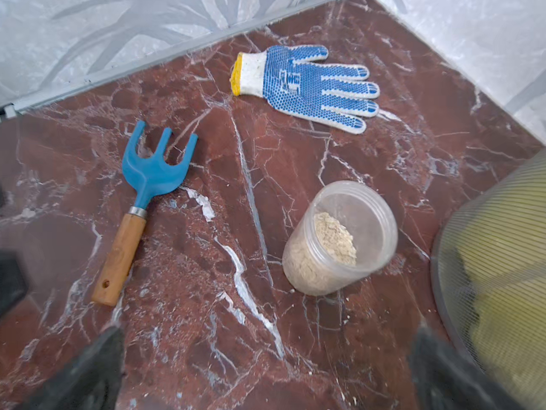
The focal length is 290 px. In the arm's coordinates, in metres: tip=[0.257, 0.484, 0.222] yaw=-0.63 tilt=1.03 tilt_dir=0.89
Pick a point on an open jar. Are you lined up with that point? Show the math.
Open jar: at (340, 239)
Where the gripper would land if lowered vertically: (244, 359)
Offset right in the picture ≈ 0.063 m
Offset up in the picture ≈ 0.070 m
Picture right, in the arm's axes = (cos(yaw), sin(yaw)) = (cos(-0.63), sin(-0.63)) = (0.808, -0.589)
Picture up, in the arm's axes = (-sin(yaw), cos(yaw)) = (0.589, 0.808)
Move = offset right · picture right + offset up · picture up = 0.063 · (0.808, -0.589) + 0.070 · (0.589, 0.808) = (0.092, 0.019) m
New position = tip + move = (0.257, 0.484) + (0.092, 0.019) = (0.349, 0.503) m
Length of the move = √(0.092² + 0.019²) = 0.094 m
Lined up (within 0.02 m)? 0.094 ≥ 0.02, so no
